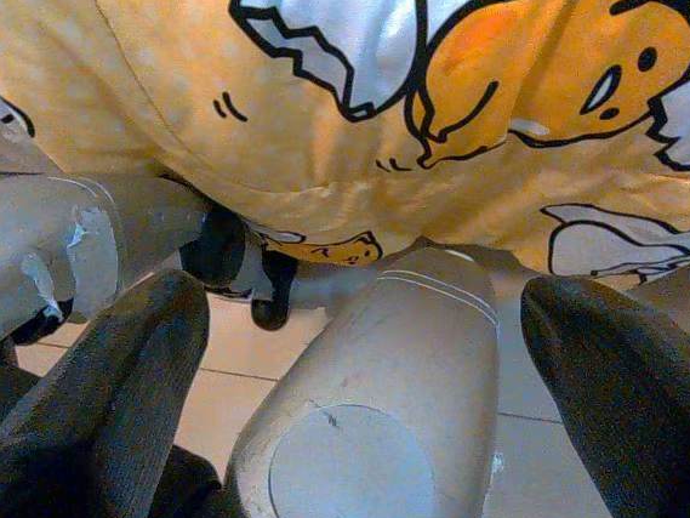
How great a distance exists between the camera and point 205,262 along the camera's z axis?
434 mm

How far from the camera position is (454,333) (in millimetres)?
192

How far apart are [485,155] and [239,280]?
30.3 centimetres

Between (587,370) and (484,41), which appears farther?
(484,41)

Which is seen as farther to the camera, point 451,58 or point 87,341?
point 451,58

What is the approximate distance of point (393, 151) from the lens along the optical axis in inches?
12.46

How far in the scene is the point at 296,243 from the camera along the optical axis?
0.49 metres

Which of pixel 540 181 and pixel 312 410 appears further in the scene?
pixel 540 181

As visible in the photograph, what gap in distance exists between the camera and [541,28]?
219 mm

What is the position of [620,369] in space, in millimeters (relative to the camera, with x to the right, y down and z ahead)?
(40, 16, 73)

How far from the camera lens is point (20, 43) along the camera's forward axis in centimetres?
26.8

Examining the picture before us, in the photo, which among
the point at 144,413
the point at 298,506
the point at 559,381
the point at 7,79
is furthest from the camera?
the point at 7,79

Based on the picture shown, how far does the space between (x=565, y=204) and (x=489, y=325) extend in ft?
0.75

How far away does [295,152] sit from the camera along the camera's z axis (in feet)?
1.04

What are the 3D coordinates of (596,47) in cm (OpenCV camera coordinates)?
(11.5, -9.7, 22.4)

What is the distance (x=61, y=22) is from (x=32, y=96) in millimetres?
63

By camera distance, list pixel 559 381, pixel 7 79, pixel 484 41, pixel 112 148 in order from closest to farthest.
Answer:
pixel 559 381 → pixel 484 41 → pixel 7 79 → pixel 112 148

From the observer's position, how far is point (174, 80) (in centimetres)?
27.0

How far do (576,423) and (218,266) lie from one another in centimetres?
39.2

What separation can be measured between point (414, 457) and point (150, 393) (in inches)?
3.58

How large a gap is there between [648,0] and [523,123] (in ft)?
0.28

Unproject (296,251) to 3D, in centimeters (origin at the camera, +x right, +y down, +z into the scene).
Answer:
(-5.4, -0.8, 53.7)

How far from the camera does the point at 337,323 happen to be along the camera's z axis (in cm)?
20.3
